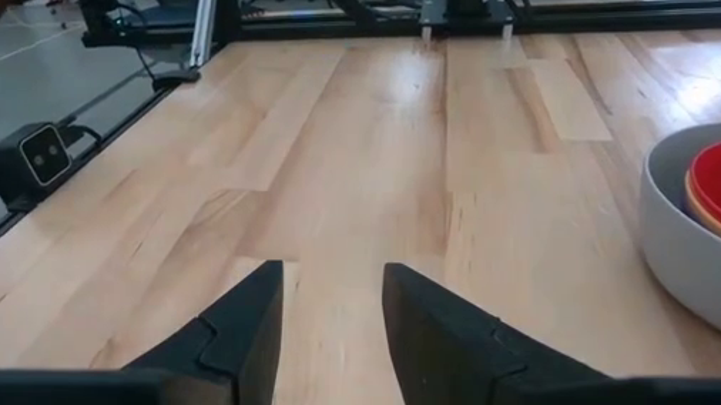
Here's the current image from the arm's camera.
my fingertips and the grey bowl at (701, 254), less than 90 mm apart? True or false?
False

